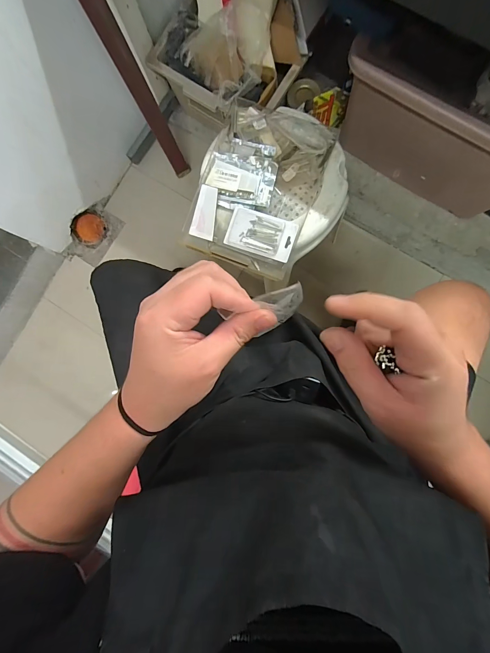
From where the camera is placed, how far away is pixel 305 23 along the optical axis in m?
0.753

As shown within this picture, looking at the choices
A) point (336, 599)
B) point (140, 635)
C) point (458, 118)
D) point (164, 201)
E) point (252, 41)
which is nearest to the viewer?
point (336, 599)

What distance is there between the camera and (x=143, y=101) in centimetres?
82.8

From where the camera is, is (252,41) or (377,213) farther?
(377,213)

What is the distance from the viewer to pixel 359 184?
107.0cm

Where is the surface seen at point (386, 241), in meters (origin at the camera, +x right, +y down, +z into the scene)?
(0.492, -0.297, 1.043)

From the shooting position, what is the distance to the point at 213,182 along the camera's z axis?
2.074ft

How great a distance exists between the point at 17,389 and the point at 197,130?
1.192m

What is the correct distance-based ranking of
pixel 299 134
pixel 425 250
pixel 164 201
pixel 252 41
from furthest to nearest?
pixel 164 201 → pixel 425 250 → pixel 252 41 → pixel 299 134

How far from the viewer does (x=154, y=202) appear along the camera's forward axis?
115.7 centimetres

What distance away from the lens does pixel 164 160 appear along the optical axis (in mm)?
1109

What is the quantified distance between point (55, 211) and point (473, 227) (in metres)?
1.391

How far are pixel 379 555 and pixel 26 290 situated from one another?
49.78 inches

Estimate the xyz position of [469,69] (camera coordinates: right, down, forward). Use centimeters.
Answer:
(45.7, -52.4, 60.9)

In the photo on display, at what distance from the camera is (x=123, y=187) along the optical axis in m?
1.136

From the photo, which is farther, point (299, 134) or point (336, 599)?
point (299, 134)

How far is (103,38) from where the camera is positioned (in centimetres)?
68.8

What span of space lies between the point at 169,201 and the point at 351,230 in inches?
27.28

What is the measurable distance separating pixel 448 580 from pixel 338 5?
3.379 feet

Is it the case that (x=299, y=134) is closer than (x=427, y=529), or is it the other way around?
(x=427, y=529)

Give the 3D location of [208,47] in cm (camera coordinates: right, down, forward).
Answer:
(-9.7, -73.2, 78.5)

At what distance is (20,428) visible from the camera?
1.138 m

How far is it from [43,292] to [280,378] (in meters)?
1.071
